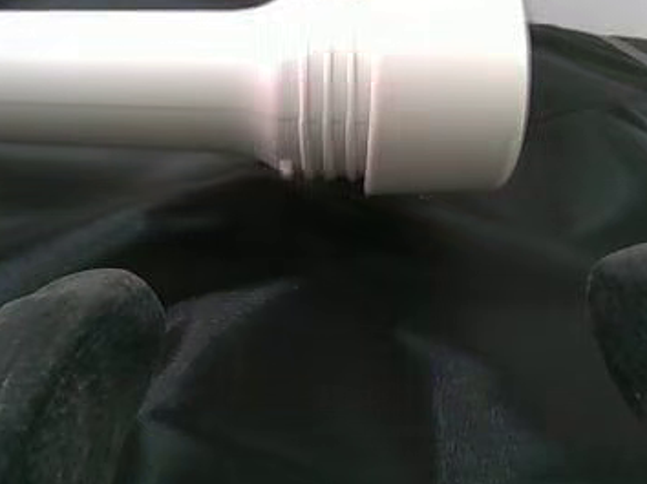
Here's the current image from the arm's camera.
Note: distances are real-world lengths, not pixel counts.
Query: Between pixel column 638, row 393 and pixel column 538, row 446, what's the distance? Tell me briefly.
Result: About 5.4 cm apart.
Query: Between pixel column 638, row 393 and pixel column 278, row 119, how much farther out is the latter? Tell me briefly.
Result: Looks like 6.1 cm.
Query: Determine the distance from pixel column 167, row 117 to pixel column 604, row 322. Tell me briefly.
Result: That's roughly 9.7 cm.
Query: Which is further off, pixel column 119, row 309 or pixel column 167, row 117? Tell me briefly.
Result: Pixel column 167, row 117 is more distant.
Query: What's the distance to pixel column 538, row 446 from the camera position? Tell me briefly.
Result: Roughly 14.0 cm.
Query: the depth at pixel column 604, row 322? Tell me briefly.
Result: Close to 9.9 cm.
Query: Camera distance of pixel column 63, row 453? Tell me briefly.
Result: It's about 7.0 cm away.
